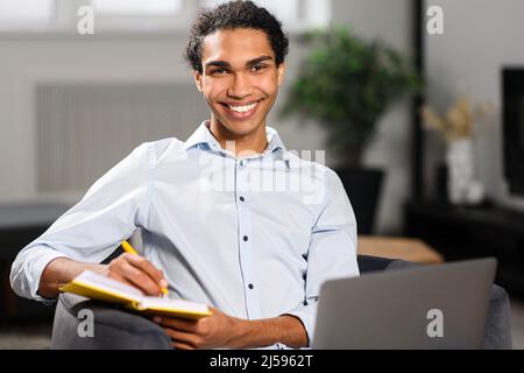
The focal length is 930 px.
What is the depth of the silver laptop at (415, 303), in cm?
136.5
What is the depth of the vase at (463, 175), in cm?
494.5
